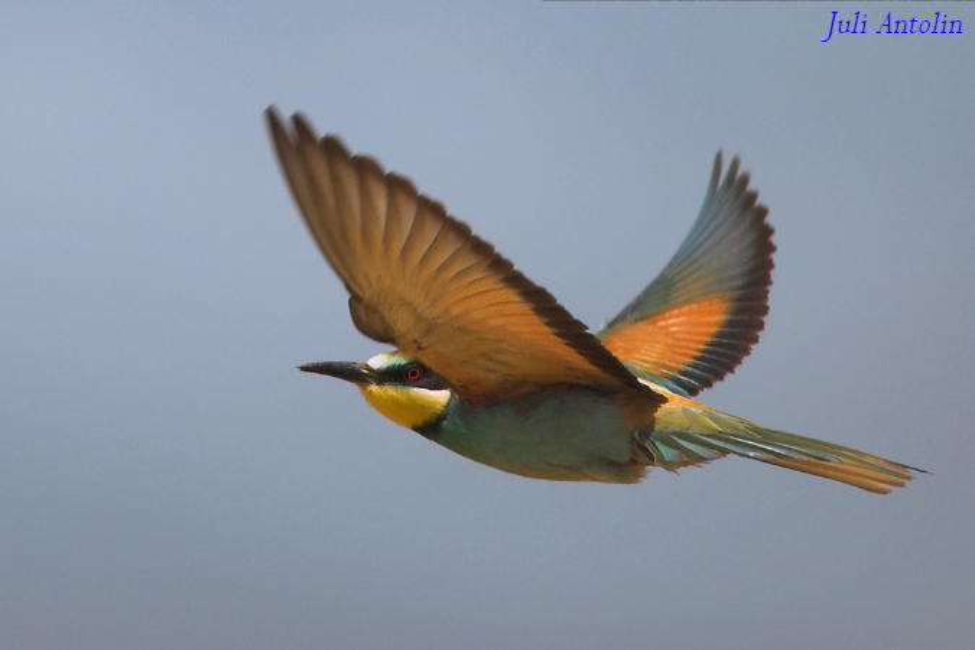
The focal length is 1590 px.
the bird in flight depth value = 615 mm
